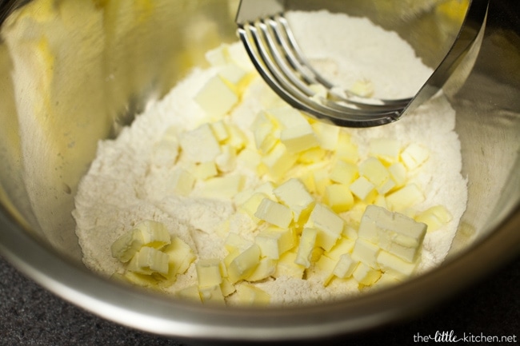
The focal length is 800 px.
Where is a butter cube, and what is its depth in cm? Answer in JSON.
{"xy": [393, 232], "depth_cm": 31.9}
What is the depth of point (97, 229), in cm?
34.6
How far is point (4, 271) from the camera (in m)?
0.36
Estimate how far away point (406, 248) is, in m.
0.32
